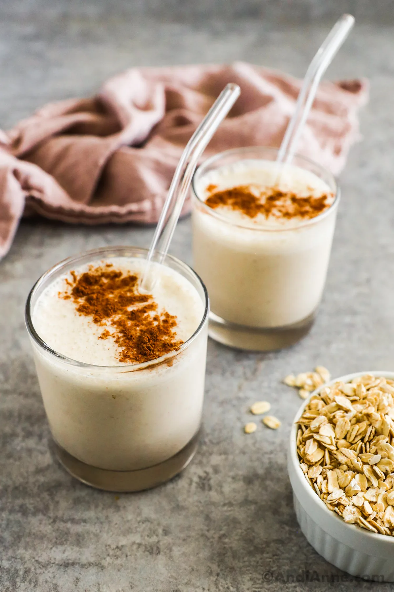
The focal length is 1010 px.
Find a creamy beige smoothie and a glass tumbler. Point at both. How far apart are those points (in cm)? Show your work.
Creamy beige smoothie: at (120, 361), depth ≈ 45.1 cm
Glass tumbler: at (123, 399), depth ≈ 44.7 cm
Offset in the image plane ≈ 1.7 cm
Depth offset = 45.1 - 44.7 = 0.4 cm
Distance = √(offset in the image plane² + depth offset²) = √(1.7² + 0.4²) = 1.7 cm
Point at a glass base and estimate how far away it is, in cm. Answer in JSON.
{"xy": [126, 476], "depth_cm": 48.6}
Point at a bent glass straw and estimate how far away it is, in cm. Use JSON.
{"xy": [185, 179], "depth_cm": 50.0}
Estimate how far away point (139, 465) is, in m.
0.481
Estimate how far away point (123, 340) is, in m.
0.462
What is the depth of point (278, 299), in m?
0.552
